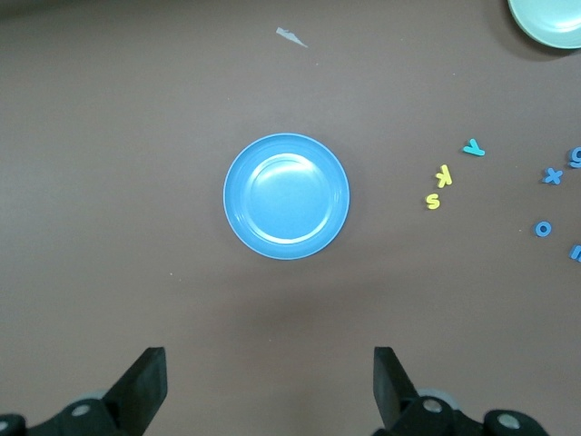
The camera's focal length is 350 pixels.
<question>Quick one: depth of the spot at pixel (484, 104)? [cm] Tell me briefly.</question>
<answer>Maybe 55.6 cm.</answer>
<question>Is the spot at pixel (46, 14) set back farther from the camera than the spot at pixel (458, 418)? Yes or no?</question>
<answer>Yes</answer>
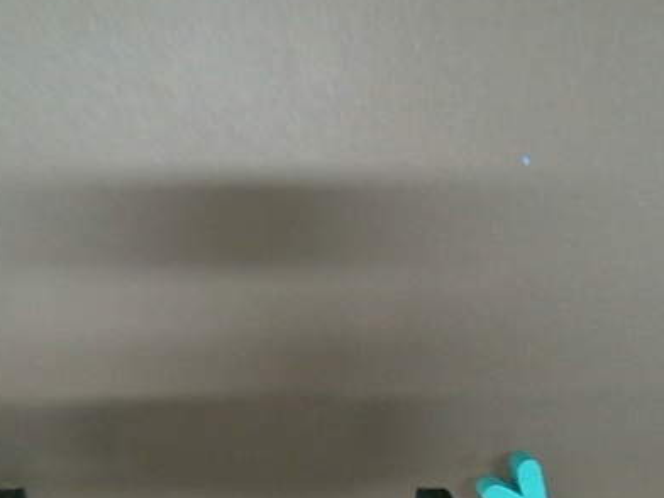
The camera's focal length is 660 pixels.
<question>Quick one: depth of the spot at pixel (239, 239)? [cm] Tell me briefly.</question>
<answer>Maybe 22.1 cm.</answer>
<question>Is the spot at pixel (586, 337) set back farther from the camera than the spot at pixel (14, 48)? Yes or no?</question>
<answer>Yes</answer>
